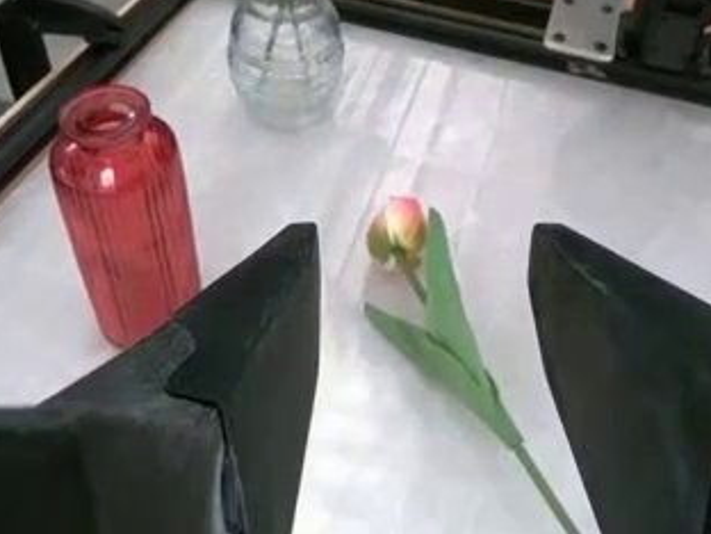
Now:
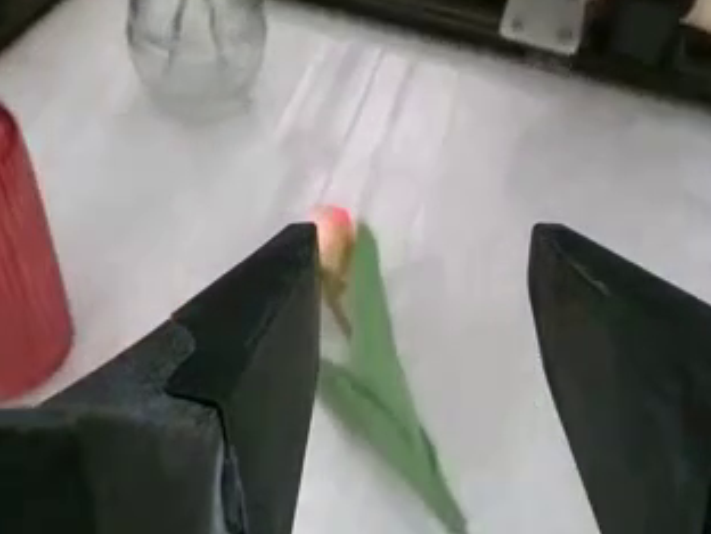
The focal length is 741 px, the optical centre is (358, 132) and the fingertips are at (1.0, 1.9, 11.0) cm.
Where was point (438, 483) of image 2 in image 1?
[501, 414]
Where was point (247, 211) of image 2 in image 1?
[331, 201]
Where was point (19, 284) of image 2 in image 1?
[167, 258]
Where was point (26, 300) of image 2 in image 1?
[171, 271]
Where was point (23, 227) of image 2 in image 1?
[175, 215]
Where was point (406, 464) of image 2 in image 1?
[475, 400]
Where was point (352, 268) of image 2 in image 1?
[425, 246]
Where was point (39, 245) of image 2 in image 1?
[185, 229]
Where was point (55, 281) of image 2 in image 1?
[193, 258]
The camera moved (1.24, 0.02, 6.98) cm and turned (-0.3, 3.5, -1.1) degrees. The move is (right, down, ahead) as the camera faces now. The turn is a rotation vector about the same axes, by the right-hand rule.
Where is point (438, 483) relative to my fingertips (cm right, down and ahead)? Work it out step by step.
In image 1: (501, 414)
Lens distortion: small
Corrected for the turn = (501, 414) rotated by (0.3, -3.5, 1.1) degrees = (449, 409)
Shift in y = 409 − 483 = -74 px
Pixels from centre = 409 − 132 = 277 px
Depth = (focal length × move down − pixels from centre × move ahead) ÷ shift = (741 × 0.02 − 277 × 6.98) ÷ (-74) = (14.82 − 1933.46) ÷ (-74) = -1918.64 ÷ (-74) = 25.9 cm
Right of the camera = (x − centre x) × depth ÷ focal length = (438 − 358) × 25.9 ÷ 741 = 2.8 cm
Down from the camera = (y − centre y) × depth ÷ focal length = (483 − 132) × 25.9 ÷ 741 = 12.3 cm
Offset = (right, down, depth) − fingertips = (2.8, 12.3, 25.9) − (1.0, 1.9, 11.0) = (1.8, 10.4, 14.9) cm
Between the fingers? no
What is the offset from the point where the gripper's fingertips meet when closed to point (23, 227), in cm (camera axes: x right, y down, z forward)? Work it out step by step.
In image 1: (175, 215)
Lens distortion: small
Corrected for the turn = (175, 215) rotated by (0.3, -3.5, 1.1) degrees = (125, 208)
Shift in x = 125 − 23 = 102 px
Pixels from centre = 125 − 358 = -233 px
Depth = (focal length × move right − pixels from centre × move ahead) ÷ shift = (741 × 1.24 − (-233) × 6.98) ÷ 102 = (918.84 − (-1626.34)) ÷ 102 = 2545.18 ÷ 102 = 25.0 cm
Right of the camera = (x − centre x) × depth ÷ focal length = (23 − 358) × 25.0 ÷ 741 = -11.3 cm
Down from the camera = (y − centre y) × depth ÷ focal length = (227 − 132) × 25.0 ÷ 741 = 3.2 cm
Offset = (right, down, depth) − fingertips = (-11.3, 3.2, 25.0) − (1.0, 1.9, 11.0) = (-12.3, 1.3, 14.0) cm
Between the fingers? no
